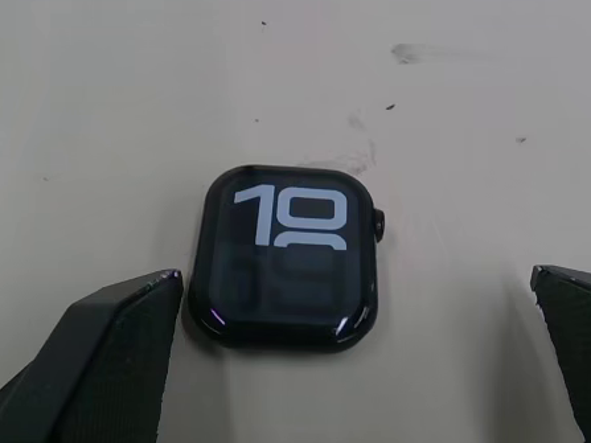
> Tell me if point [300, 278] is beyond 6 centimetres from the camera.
Yes.
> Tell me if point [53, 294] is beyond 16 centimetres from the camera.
No.
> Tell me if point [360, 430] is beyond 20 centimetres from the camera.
No.
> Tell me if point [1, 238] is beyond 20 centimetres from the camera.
No.
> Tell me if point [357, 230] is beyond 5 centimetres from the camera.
Yes.
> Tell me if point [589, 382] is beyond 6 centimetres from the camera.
Yes.
